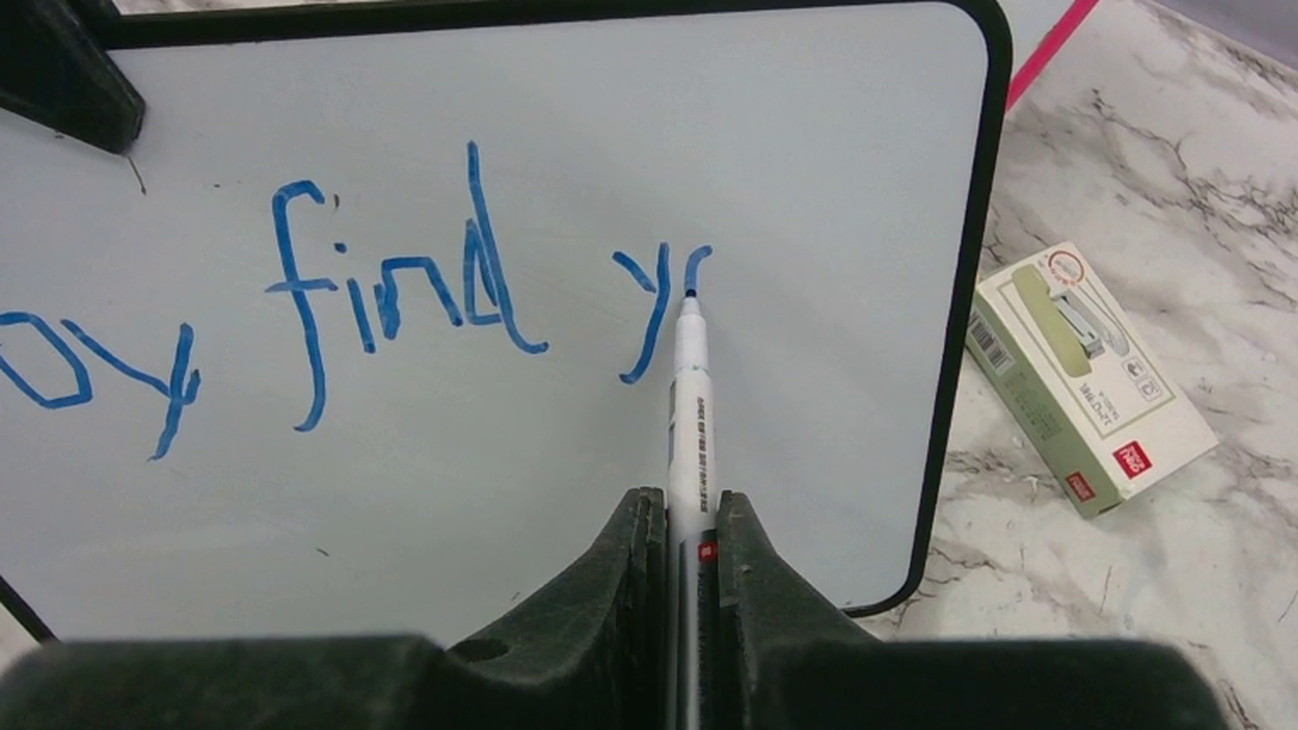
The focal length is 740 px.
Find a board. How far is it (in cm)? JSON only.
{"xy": [339, 296], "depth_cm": 18.3}
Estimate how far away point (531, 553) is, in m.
0.24
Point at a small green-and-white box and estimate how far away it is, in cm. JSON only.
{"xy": [1116, 429], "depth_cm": 30.4}
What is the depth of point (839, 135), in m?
0.17
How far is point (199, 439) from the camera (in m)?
0.20
